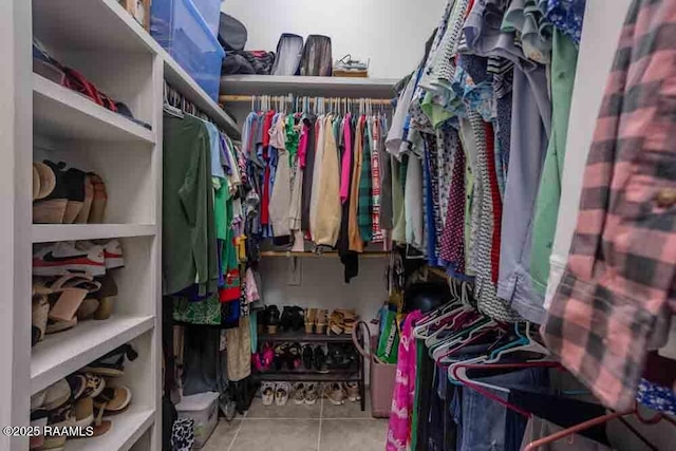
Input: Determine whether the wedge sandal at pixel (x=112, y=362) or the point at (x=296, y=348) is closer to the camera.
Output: It's the wedge sandal at pixel (x=112, y=362).
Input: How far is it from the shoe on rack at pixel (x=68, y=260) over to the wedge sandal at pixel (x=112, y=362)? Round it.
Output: Around 0.4m.
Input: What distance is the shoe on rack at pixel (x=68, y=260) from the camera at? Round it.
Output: The shoe on rack at pixel (x=68, y=260) sits about 1.5m away.
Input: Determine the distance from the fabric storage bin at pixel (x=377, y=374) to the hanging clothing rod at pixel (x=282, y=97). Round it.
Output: They're about 1.8m apart.
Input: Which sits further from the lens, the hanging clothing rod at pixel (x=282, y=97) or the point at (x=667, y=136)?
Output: The hanging clothing rod at pixel (x=282, y=97) is the farther one.
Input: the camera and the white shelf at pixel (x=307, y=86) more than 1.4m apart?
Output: yep
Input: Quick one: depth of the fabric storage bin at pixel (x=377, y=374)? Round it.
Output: The fabric storage bin at pixel (x=377, y=374) sits about 2.6m away.
